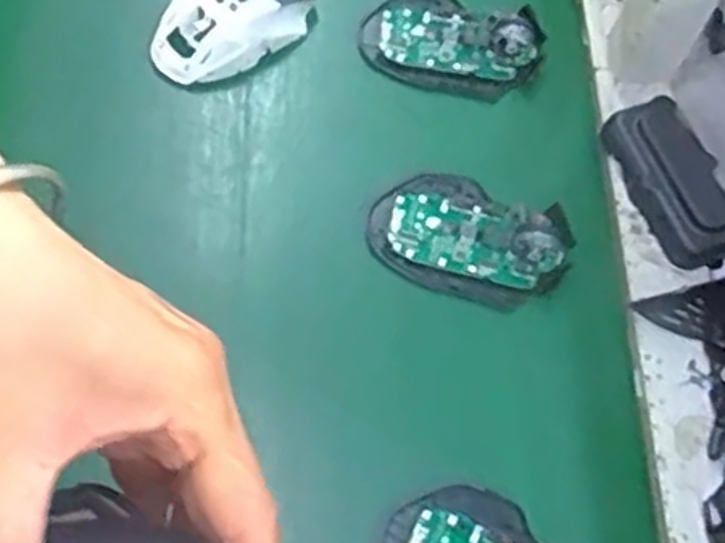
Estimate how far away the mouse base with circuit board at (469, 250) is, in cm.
58.0
